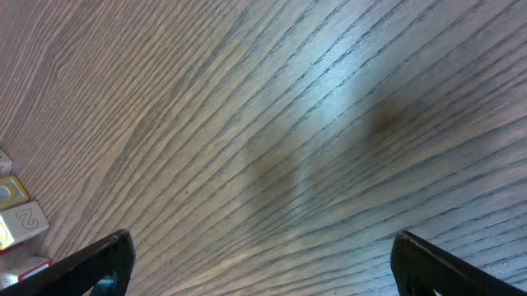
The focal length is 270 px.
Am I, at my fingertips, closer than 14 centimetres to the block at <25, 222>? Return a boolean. False
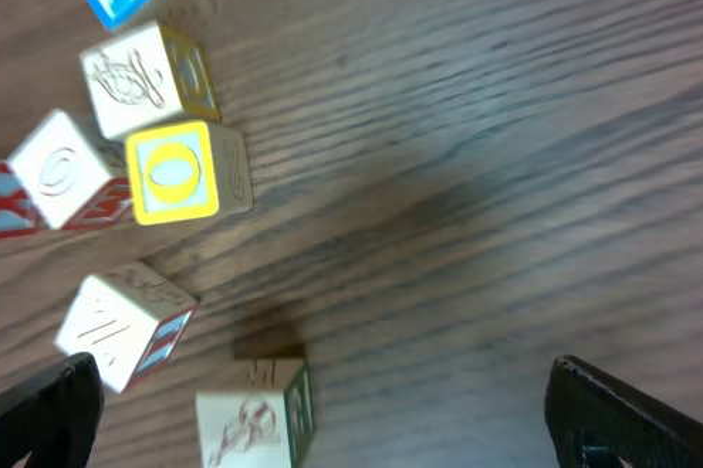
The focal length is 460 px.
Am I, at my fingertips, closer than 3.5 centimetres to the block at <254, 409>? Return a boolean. False
